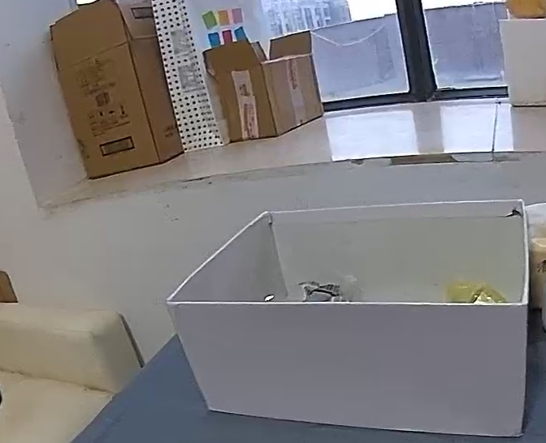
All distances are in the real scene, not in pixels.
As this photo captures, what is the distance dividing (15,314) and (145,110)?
0.607 metres

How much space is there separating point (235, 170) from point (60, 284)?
22.74 inches

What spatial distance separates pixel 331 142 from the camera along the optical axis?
85.1 centimetres

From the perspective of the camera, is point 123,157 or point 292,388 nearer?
point 292,388

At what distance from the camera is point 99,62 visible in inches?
40.04

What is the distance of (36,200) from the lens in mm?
1028

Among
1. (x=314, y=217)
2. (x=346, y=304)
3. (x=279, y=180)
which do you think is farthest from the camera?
(x=279, y=180)

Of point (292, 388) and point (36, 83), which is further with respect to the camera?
point (36, 83)

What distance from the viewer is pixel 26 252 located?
3.666 ft

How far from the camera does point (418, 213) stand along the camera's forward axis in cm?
50.0

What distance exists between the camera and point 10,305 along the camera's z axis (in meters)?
1.202

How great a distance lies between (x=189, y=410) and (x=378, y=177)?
405 mm

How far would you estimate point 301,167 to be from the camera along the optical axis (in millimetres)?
730

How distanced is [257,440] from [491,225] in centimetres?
30.6

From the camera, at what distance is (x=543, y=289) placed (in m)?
0.409

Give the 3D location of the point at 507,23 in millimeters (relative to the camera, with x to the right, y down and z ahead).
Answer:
(436, -408, 848)

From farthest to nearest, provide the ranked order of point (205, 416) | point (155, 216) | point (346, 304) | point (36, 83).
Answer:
point (36, 83) → point (155, 216) → point (205, 416) → point (346, 304)

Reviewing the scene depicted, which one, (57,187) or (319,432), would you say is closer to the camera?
(319,432)

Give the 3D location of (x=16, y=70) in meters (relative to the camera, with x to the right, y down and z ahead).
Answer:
(-0.567, -0.354, 0.972)

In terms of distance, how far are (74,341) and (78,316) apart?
2.71 inches

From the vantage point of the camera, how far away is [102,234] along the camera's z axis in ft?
3.170

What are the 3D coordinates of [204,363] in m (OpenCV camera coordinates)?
(-0.061, 0.121, 0.419)

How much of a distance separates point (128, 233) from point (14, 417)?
0.502m
